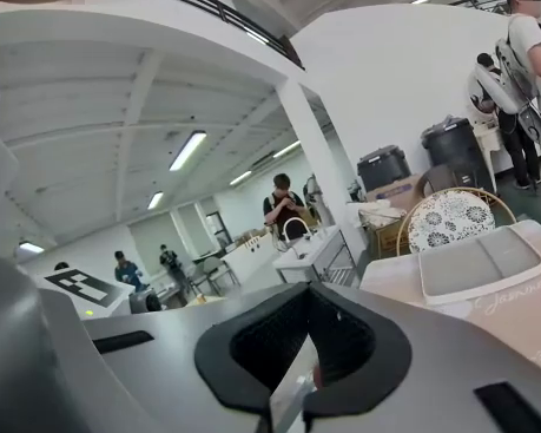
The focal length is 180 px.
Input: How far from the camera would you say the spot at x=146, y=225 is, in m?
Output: Roughly 4.878 m.
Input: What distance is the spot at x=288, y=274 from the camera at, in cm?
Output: Somewhere near 162.1 cm.
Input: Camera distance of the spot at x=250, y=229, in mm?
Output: That's 5773 mm.
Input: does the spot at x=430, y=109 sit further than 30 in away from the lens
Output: Yes
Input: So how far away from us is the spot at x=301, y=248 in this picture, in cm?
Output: Its depth is about 175.6 cm.
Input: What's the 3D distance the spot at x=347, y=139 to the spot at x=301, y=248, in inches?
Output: About 71.9 in apart.
